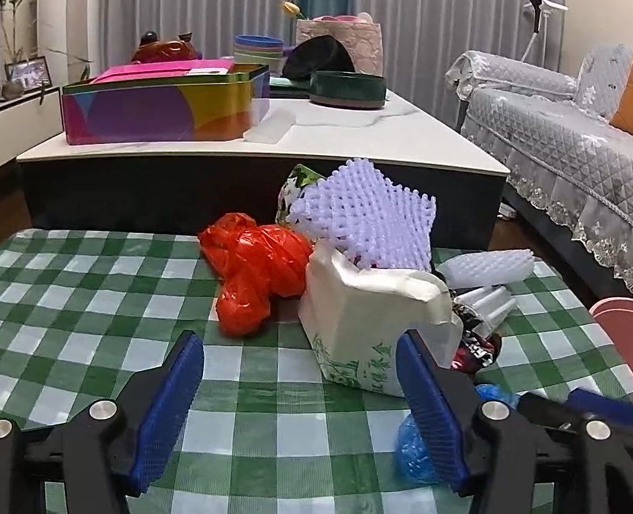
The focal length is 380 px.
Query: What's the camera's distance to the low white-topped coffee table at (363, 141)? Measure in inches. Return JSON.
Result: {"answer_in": 16.6}
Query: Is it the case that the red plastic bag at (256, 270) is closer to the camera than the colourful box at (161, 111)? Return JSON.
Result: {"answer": true}
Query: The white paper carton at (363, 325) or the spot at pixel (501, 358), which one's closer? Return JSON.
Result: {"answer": "white paper carton at (363, 325)"}
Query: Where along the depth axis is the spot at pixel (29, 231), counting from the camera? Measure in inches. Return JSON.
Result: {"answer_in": 15.0}
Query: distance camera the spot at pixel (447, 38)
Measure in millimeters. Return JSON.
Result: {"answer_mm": 1864}
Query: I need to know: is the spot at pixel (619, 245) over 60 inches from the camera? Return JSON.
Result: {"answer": false}
